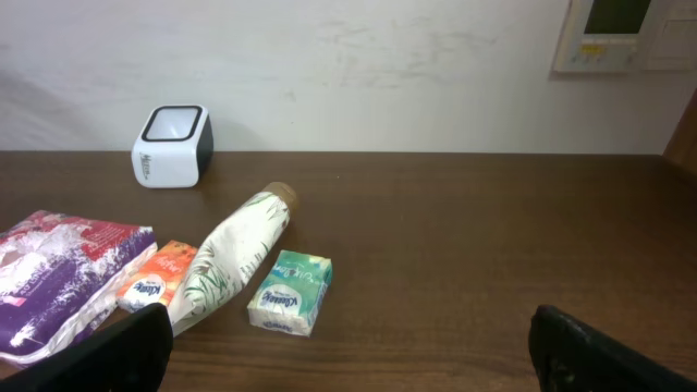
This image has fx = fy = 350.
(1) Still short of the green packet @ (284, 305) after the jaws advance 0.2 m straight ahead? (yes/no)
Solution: no
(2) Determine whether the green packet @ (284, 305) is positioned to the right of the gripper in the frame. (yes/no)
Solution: no
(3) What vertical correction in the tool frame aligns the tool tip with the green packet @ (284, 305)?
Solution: down 0.128 m
